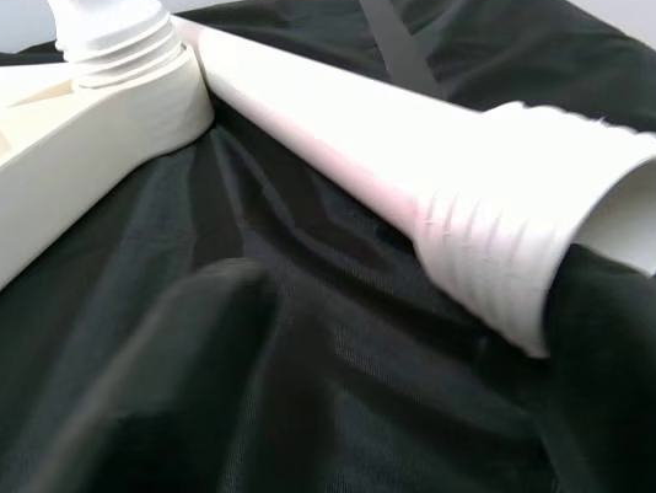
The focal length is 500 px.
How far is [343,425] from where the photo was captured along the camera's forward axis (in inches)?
4.40

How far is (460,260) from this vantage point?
0.332 feet

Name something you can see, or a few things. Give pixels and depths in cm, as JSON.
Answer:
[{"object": "loose white tapered leg", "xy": [366, 140], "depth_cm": 13.6}, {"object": "table", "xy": [145, 262], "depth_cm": 17.8}]

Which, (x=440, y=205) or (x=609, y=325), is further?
(x=440, y=205)

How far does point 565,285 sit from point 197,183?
0.548 ft

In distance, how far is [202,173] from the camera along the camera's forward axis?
8.60 inches

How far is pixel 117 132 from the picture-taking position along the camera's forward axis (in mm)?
211

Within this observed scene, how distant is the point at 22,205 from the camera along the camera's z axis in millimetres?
181

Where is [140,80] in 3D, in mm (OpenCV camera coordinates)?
(-78, -70, 210)

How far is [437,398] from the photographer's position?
112mm

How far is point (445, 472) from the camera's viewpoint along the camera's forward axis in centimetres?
10.1

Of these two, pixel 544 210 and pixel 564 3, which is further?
pixel 564 3

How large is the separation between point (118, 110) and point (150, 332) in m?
0.168

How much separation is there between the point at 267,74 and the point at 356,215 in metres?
0.066

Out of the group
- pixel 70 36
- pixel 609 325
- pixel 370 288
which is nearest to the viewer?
pixel 609 325

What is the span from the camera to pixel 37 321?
0.163 metres

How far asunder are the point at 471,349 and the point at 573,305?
0.046m

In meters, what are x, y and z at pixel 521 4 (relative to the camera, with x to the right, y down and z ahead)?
(0.113, -0.141, 0.279)
